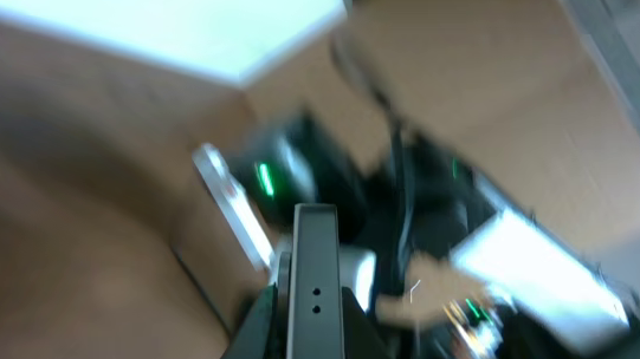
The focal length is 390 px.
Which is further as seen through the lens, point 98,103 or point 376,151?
point 376,151

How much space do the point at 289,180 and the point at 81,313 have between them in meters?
0.26

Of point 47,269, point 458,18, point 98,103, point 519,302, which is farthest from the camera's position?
point 458,18

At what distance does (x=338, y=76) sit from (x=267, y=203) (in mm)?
811

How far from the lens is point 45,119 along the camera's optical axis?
417mm

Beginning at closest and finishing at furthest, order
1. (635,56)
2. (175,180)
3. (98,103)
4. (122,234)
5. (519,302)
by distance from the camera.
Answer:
(519,302) → (122,234) → (98,103) → (175,180) → (635,56)

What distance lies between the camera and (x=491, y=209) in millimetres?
266

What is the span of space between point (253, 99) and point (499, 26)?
646 millimetres

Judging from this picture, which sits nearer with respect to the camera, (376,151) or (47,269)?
(47,269)

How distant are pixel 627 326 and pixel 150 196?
52.5cm

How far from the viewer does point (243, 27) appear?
786 mm

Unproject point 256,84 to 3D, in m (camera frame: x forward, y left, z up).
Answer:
(1.061, 0.178, 0.265)

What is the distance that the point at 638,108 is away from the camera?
9.357 feet

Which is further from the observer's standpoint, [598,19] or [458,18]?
[598,19]

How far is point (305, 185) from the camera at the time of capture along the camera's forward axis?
24.5cm

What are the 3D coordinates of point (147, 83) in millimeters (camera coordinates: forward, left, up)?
(651, 296, 165)

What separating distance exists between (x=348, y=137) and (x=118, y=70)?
576mm

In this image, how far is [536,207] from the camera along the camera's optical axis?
3.045 ft

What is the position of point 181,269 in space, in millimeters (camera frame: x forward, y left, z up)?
(497, 179, -117)

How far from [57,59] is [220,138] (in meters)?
0.35

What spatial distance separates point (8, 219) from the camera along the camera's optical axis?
0.33 meters

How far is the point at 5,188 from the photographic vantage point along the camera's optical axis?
340 mm

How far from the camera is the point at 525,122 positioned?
2.988ft
